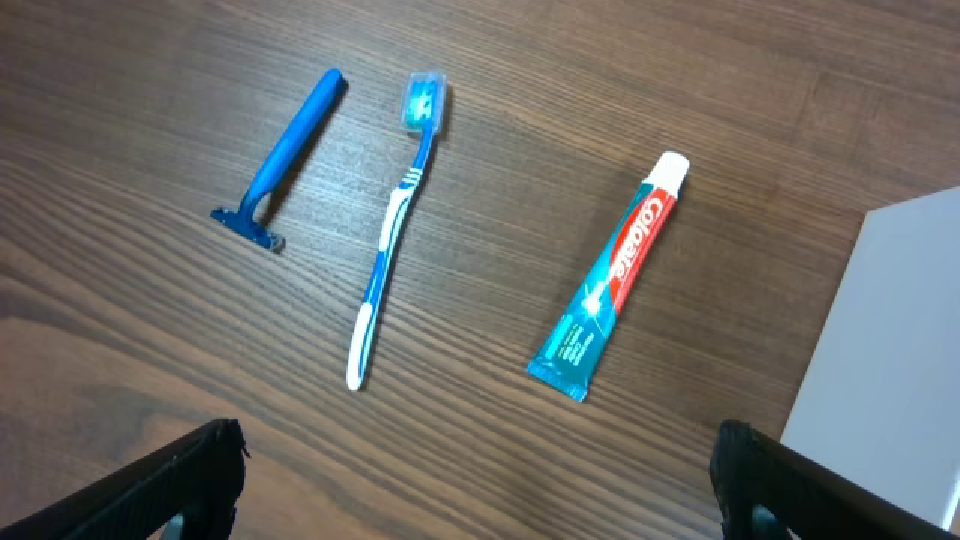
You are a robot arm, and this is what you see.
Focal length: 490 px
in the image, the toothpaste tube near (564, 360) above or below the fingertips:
above
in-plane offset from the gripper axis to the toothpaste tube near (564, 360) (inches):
right 1.8, down 3.5
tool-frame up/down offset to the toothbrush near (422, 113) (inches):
up 1.2
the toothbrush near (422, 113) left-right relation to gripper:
left
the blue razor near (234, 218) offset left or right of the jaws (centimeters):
left 14.1
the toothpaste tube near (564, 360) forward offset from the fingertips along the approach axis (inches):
5.7
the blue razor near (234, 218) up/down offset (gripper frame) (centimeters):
down 2.3
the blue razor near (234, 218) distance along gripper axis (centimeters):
19.2
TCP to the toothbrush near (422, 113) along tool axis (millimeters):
220
